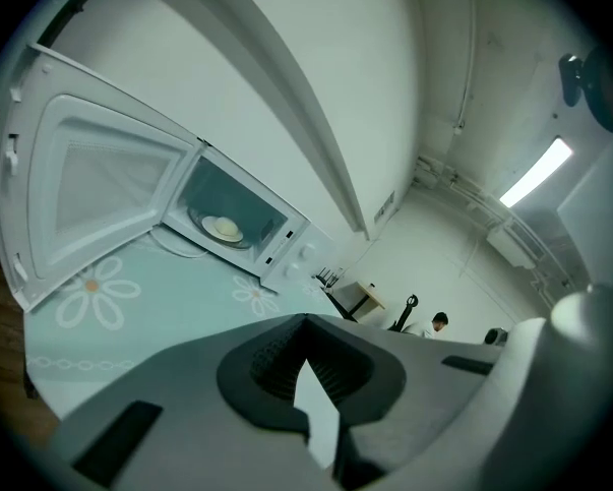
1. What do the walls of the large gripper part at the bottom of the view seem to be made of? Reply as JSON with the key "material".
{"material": "plastic"}
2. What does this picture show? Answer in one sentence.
It is a wide-angle view from a gripper facing an open appliance on a covered table in a white room.
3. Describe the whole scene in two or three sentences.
A white microwave with its door wide open sits on a pale tablecloth with a flower pattern, and a plate with something pale on it is inside. A gripper fills the bottom of the view. In the background is a white-walled room with a bright ceiling light and a dark-haired person.
4. In terms of distance from the camera, by what margin does the spot at 422,243 exceed the dish @ 224,228? Round it. Reply in plain English.
My estimate is 2.1 metres.
5. Which is at a greater distance from the camera, the spot at 345,166 or the spot at 356,305? Reply in plain English.
I'd go with the spot at 356,305.
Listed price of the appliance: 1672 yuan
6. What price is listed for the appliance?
1672 yuan
